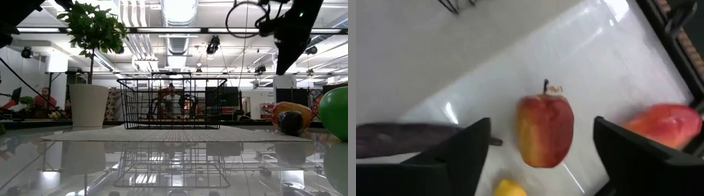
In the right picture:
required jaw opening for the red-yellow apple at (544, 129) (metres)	0.06
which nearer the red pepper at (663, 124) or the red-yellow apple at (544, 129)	red-yellow apple
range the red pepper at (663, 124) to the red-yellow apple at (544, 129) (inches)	7
